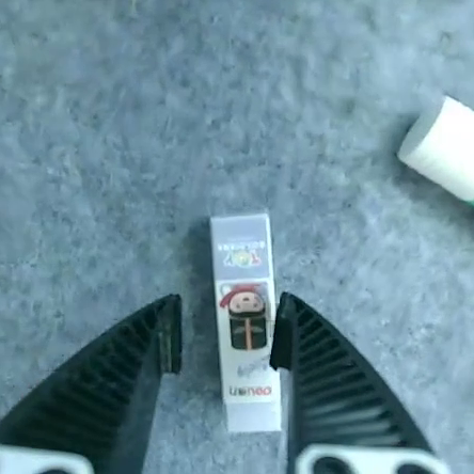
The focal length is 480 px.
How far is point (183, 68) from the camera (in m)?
0.145
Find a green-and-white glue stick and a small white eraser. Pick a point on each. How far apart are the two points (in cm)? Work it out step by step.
Green-and-white glue stick: at (472, 166), depth ≈ 12.6 cm
Small white eraser: at (243, 267), depth ≈ 13.2 cm
Gap across the image ≈ 6.5 cm
Depth gap = 13.2 - 12.6 = 0.6 cm
Straight-line distance = √(gap across the image² + depth gap²) = √(6.5² + 0.6²) = 6.5 cm
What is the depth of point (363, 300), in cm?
14.6
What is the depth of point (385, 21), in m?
0.142
